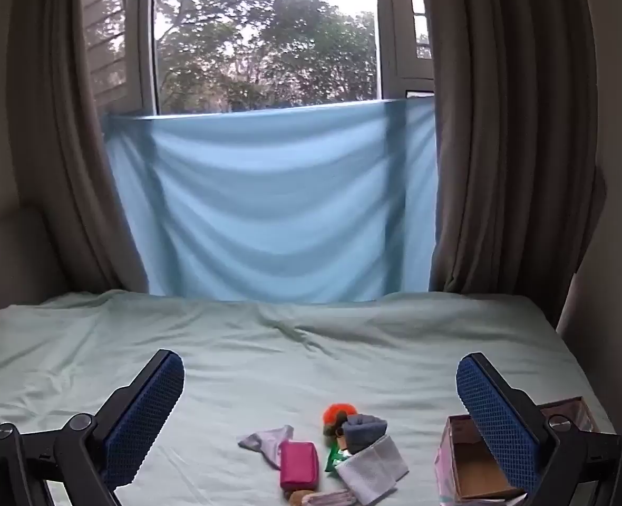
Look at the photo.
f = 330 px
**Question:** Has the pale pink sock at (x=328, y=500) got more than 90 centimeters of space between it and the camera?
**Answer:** no

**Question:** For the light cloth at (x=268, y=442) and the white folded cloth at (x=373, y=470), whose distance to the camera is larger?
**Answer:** The light cloth.

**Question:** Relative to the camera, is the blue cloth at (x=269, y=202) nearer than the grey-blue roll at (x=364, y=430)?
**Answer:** no

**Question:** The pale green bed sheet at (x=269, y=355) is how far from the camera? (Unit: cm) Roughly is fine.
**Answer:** Close to 84 centimeters.

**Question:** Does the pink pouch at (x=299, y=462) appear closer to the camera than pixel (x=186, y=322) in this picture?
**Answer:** yes

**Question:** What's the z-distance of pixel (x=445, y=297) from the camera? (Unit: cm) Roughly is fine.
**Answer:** Around 91 centimeters.

